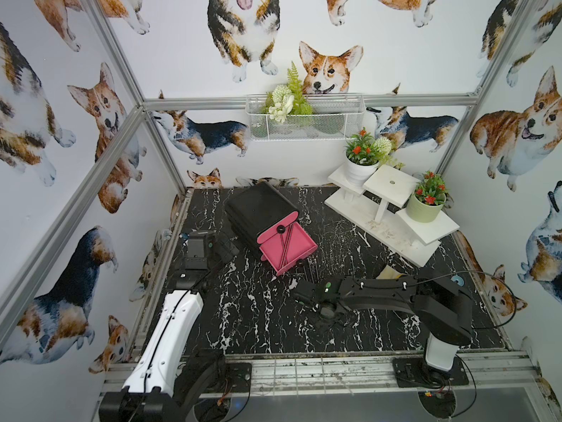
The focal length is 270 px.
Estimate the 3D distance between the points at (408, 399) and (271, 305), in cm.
46.5
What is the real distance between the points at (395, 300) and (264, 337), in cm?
48.5
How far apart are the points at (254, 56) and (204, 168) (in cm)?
53.9
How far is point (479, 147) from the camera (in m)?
0.986
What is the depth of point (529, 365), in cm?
77.8
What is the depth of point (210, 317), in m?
0.865
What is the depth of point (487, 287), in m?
0.962
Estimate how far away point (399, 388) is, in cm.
73.5
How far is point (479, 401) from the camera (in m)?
0.717
